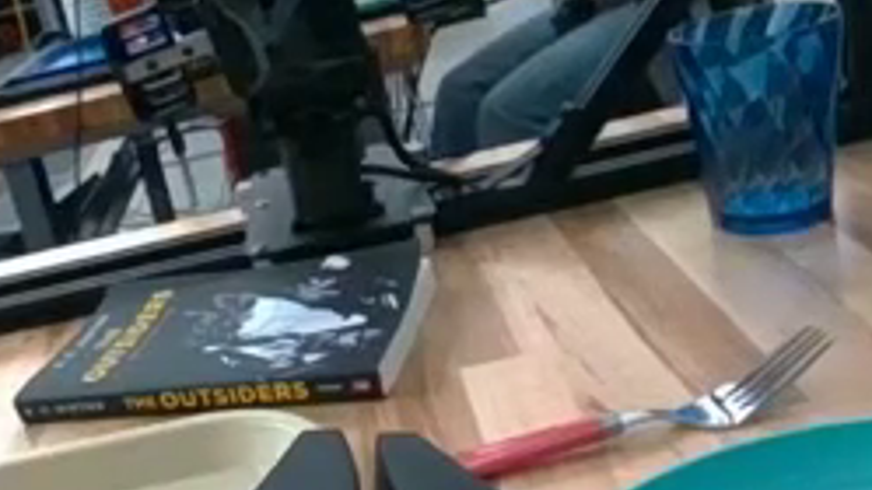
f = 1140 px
Should I advise someone starting from the dark book at <288, 334> to search to the left in the image for the fork at <740, 400>?
=> no
Looking at this photo, which side of the dark book at <288, 334> holds the fork at <740, 400>, left or right?
=> right
If your eyes travel up the frame, which of the dark book at <288, 334> or the cup at <754, 54> is the final one they meet?
=> the cup
If the hand sits mid-frame, which side of it, left or right, has more room to spare because of the cup at <754, 54>?
=> left
If you spun the picture half a turn, which of the cup at <754, 54> or the dark book at <288, 334> would sit higher in the frame?
=> the dark book
